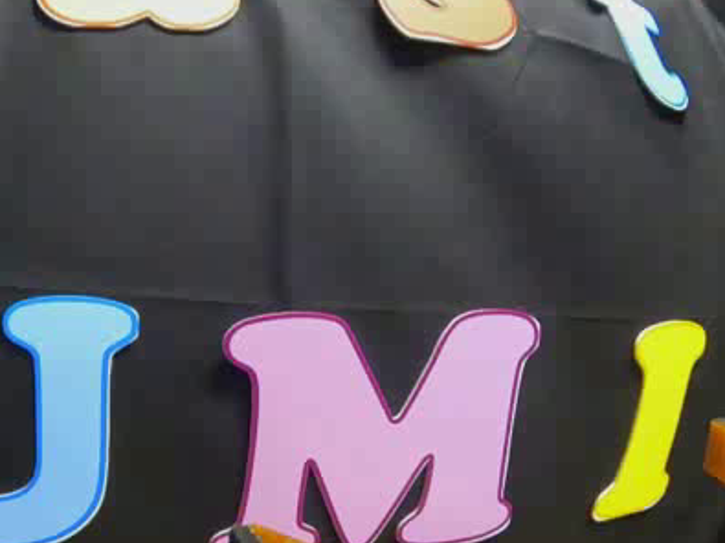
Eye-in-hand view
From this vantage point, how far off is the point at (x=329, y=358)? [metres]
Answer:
0.583 metres
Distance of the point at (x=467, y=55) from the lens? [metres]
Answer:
0.704 metres
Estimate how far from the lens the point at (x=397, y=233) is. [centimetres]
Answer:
63.1 centimetres
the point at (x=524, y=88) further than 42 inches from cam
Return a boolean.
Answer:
False
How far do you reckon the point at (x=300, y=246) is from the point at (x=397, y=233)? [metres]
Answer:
0.112 metres
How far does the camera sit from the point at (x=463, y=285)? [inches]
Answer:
25.8 inches
